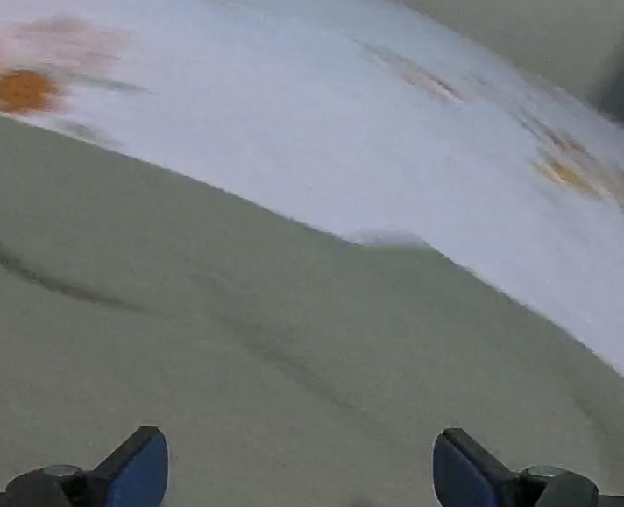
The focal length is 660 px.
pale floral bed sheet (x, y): (268,64)
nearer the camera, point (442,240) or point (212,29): point (442,240)
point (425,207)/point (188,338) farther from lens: point (425,207)
